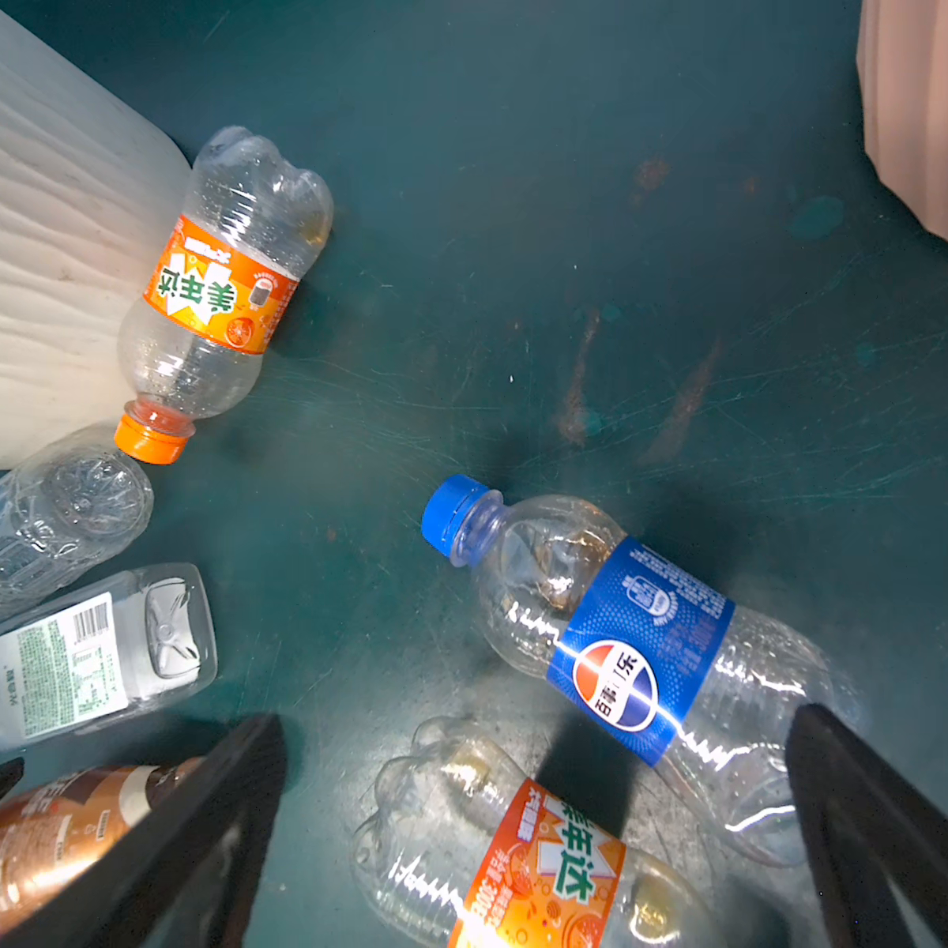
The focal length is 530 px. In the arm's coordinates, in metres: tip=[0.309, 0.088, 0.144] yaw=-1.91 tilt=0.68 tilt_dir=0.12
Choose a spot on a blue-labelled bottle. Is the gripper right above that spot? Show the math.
Blue-labelled bottle: pixel (690, 673)
Where the gripper would land: (594, 638)
Gap right in the picture ≈ 0.028 m
Gap up in the picture ≈ -0.007 m
Picture right, in the arm's axes = (cos(yaw), sin(yaw)) = (cos(-1.91), sin(-1.91)) = (-0.333, -0.943)
Picture up, in the arm's axes = (-sin(yaw), cos(yaw)) = (0.943, -0.333)
Move = gap right × picture right + gap up × picture up = 0.028 × (-0.333, -0.943) + (-0.007) × (0.943, -0.333) = (-0.016, -0.024) m
Target = tip + move = (0.309, 0.088) + (-0.016, -0.024) = (0.293, 0.064) m
Length of the move = √((-0.016)² + (-0.024)²) = 0.029 m
Lined up (within 0.02 m)? 0.029 ≥ 0.02, so no
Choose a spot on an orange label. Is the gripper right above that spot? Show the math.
Orange label: pixel (542, 890)
Where the gripper would land: (594, 638)
Gap right in the picture ≈ -0.020 m
Gap up in the picture ≈ -0.074 m
Picture right, in the arm's axes = (cos(yaw), sin(yaw)) = (cos(-1.91), sin(-1.91)) = (-0.333, -0.943)
Picture up, in the arm's axes = (-sin(yaw), cos(yaw)) = (0.943, -0.333)
Move = gap right × picture right + gap up × picture up = -0.020 × (-0.333, -0.943) + (-0.074) × (0.943, -0.333) = (-0.063, 0.044) m
Target = tip + move = (0.309, 0.088) + (-0.063, 0.044) = (0.246, 0.132) m
Length of the move = √((-0.063)² + 0.044²) = 0.077 m
Lined up (within 0.02 m)? 0.077 ≥ 0.02, so no
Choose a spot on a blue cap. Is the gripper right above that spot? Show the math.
Blue cap: pixel (458, 495)
Where the gripper would land: (594, 638)
Gap right in the picture ≈ -0.055 m
Gap up in the picture ≈ 0.043 m
Picture right, in the arm's axes = (cos(yaw), sin(yaw)) = (cos(-1.91), sin(-1.91)) = (-0.333, -0.943)
Picture up, in the arm's axes = (-sin(yaw), cos(yaw)) = (0.943, -0.333)
Move = gap right × picture right + gap up × picture up = -0.055 × (-0.333, -0.943) + 0.043 × (0.943, -0.333) = (0.059, 0.038) m
Target = tip + move = (0.309, 0.088) + (0.059, 0.038) = (0.368, 0.126) m
Length of the move = √(0.059² + 0.038²) = 0.070 m
Lined up (within 0.02 m)? 0.070 ≥ 0.02, so no
